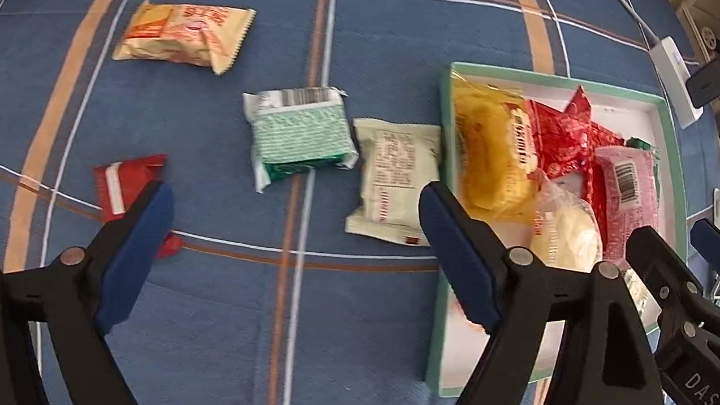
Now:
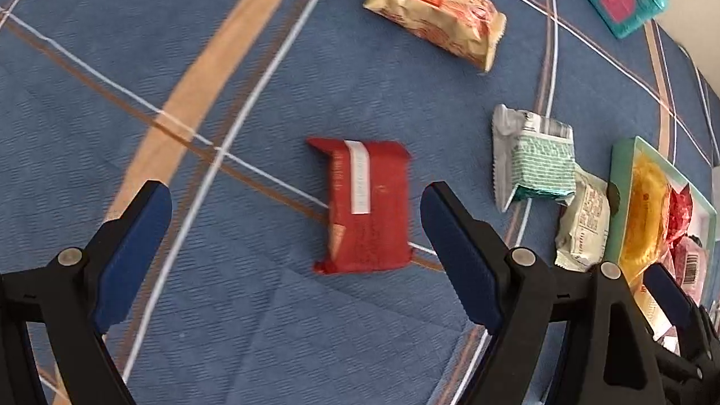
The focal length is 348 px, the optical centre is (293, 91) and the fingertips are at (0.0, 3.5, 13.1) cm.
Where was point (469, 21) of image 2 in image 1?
[187, 37]
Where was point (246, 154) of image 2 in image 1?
[67, 189]
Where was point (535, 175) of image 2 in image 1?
[281, 148]
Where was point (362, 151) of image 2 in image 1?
[114, 168]
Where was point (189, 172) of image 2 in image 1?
[40, 210]
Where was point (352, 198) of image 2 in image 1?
[112, 203]
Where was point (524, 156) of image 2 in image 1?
[261, 135]
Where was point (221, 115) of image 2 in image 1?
[52, 167]
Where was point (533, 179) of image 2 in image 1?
[276, 153]
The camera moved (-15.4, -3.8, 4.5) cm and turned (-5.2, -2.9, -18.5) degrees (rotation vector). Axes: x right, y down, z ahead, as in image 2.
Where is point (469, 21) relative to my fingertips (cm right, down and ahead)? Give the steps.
Match in image 1: (187, 37)
Lens distortion: too large to triangulate
Depth ≈ 19.5 cm
Right of the camera ≈ 11.0 cm
Down from the camera ≈ -4.4 cm
From the fingertips = (right, down, depth) − fingertips = (11.0, -4.4, 19.5) − (0.0, 3.5, 13.1) = (11.0, -7.9, 6.4) cm
Between the fingers? no
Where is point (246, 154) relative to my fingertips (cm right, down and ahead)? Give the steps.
Match in image 1: (67, 189)
Lens distortion: too large to triangulate
Depth ≈ 19.3 cm
Right of the camera = (x − centre x) × depth / focal length = (246 − 293) × 19.3 / 348 = -2.6 cm
Down from the camera = (y − centre y) × depth / focal length = (154 − 91) × 19.3 / 348 = 3.5 cm
From the fingertips = (right, down, depth) − fingertips = (-2.6, 3.5, 19.3) − (0.0, 3.5, 13.1) = (-2.6, 0.0, 6.2) cm
Between the fingers? no
